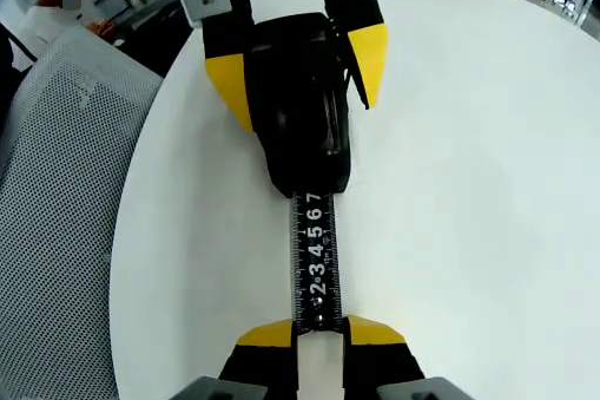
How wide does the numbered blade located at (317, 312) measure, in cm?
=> Probably around 2.3cm.
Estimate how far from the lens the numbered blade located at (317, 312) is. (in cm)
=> The depth is 11.3cm.
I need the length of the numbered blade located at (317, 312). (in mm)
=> Around 70mm long.
